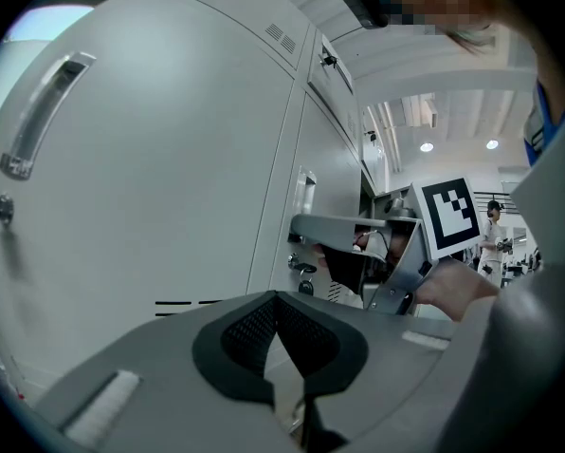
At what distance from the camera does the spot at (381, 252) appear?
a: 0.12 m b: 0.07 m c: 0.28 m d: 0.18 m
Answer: a: 0.12 m
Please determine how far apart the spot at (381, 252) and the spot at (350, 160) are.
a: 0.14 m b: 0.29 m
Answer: b: 0.29 m
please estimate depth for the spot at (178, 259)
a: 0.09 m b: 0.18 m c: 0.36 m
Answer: a: 0.09 m
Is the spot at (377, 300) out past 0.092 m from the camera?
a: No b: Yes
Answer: b: Yes
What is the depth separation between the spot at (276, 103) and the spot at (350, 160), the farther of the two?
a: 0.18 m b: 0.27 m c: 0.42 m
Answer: a: 0.18 m
